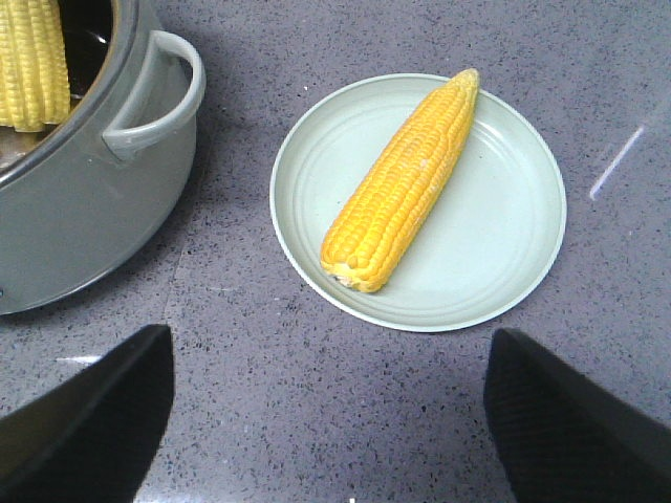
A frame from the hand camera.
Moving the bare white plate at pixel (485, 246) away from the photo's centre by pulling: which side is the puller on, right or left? Right.
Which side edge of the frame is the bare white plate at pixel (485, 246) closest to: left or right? Right.
